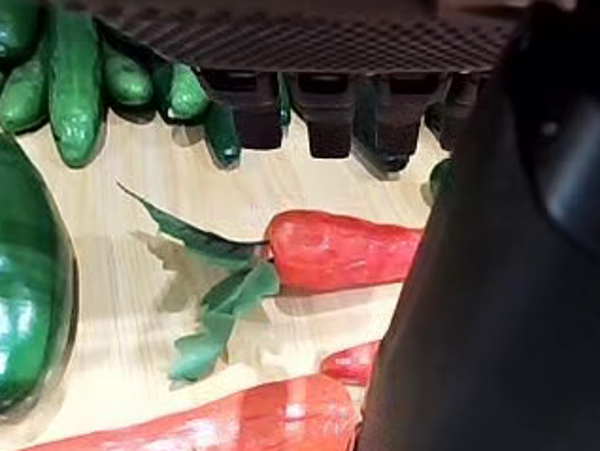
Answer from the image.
Measured from the camera, pixel (4, 97) is 14.9 inches away.
The distance from the camera to pixel (416, 0) is 2.4 inches.
Along the optical axis, pixel (14, 217) is offset behind pixel (499, 259) by 9.0 inches.
In this image, the depth of pixel (444, 0) is roughly 2.3 inches.
Relative to the camera, pixel (0, 217) sits at a depth of 11.1 inches.
The camera sees pixel (36, 302) at a depth of 10.1 inches.
